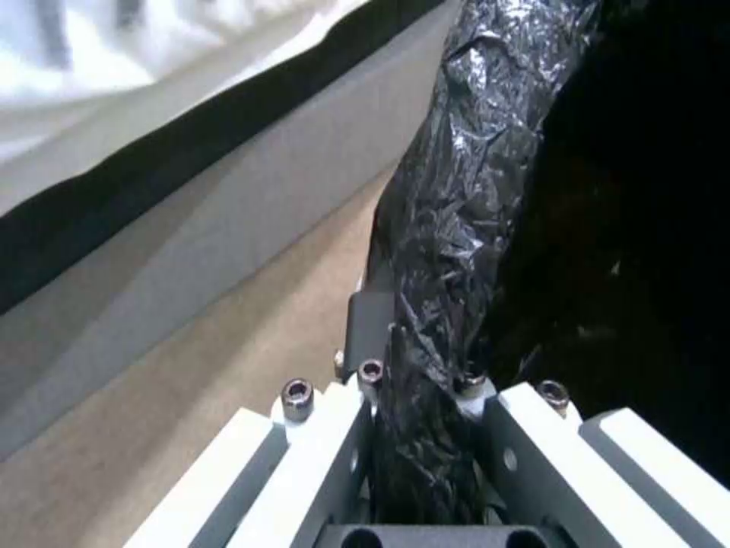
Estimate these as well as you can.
Operator: the surface at (30, 348) further than 0.3 m from cam
Robot: yes
Operator: What distance separates the surface at (167, 272) from the camera? Round it.
Robot: 0.46 m.
Operator: Please tell me the depth of the surface at (289, 212) as seen from the camera. Round it.
Robot: 0.59 m, roughly.
Operator: From the camera's viewpoint, is the surface at (239, 199) closer in than the surface at (212, 133)?
Robot: no
